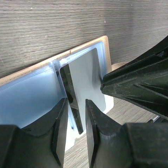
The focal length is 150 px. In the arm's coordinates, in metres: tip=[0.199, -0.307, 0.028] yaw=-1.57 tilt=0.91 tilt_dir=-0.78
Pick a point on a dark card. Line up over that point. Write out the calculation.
Dark card: pixel (86, 73)
Spot straight below the gripper: (69, 100)
Offset right in the image ≈ 0.022 m
Offset up in the image ≈ 0.025 m
Image right, in the arm's axes = (cos(yaw), sin(yaw)) = (cos(-1.57), sin(-1.57)) = (0.001, -1.000)
Image up, in the arm's axes = (-sin(yaw), cos(yaw)) = (1.000, 0.001)
Move = offset right × image right + offset up × image up = 0.022 × (0.001, -1.000) + 0.025 × (1.000, 0.001) = (0.025, -0.022) m
Target = tip + move = (0.199, -0.307) + (0.025, -0.022) = (0.224, -0.329) m
Distance to move = √(0.025² + (-0.022)²) = 0.033 m
Lined up before moving (within 0.02 m)? 0.033 ≥ 0.02, so no
